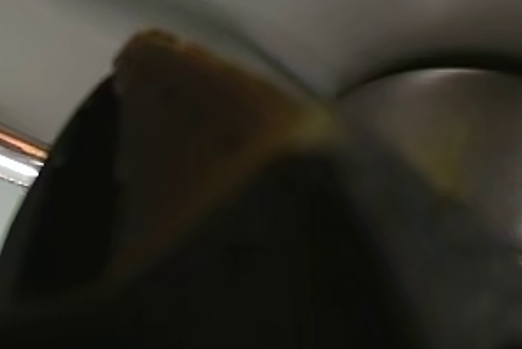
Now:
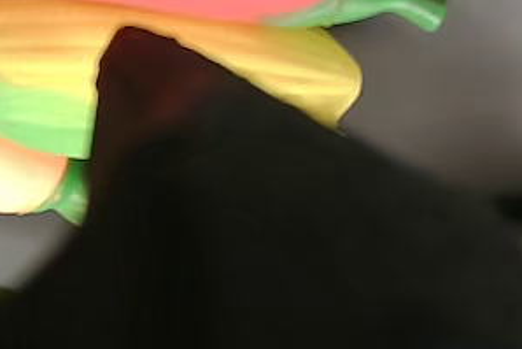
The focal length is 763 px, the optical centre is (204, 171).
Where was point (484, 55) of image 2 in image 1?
out of view
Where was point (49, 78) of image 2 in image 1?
out of view
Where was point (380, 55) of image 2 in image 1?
out of view
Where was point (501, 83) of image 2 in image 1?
out of view
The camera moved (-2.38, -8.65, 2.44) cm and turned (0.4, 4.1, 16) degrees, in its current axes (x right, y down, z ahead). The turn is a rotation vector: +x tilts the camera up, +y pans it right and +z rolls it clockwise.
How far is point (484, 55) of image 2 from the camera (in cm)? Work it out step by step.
Same point in image 1: out of view, so can't triangulate
Depth ≈ 21.1 cm
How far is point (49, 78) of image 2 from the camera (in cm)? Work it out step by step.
Same point in image 1: out of view, so can't triangulate
Depth ≈ 18.1 cm
